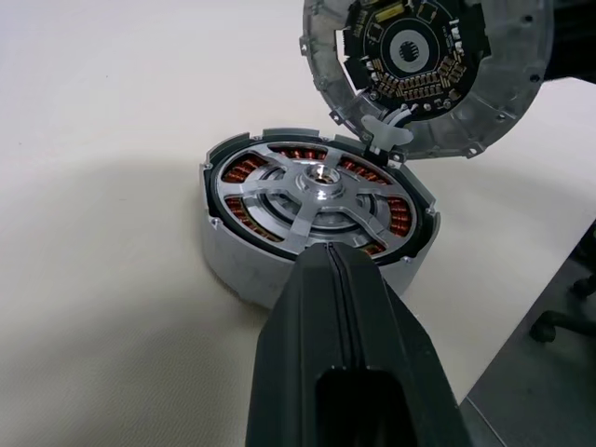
(1) For this image, determine the depth of the housing at x=317, y=219. [cm] Format: JSON
Solution: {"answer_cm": 13.5}
(2) How far into the scene is point x=575, y=219, counting from the camera (cm)? Format: JSON
Solution: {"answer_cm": 21.8}
(3) Length of the straight line joining point x=386, y=291 and the housing at x=317, y=219 (cm)? Format: JSON
Solution: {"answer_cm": 6.7}
(4) Please report the distance between the lens and point x=480, y=142. [cm] Format: JSON
Solution: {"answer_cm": 12.9}
(5) From the viewpoint of this shot, is point x=225, y=147 under 9 centimetres away? Format: JSON
Solution: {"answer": false}
(6) Point x=402, y=52 is how far from the camera (cm)? Format: JSON
Solution: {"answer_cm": 13.2}
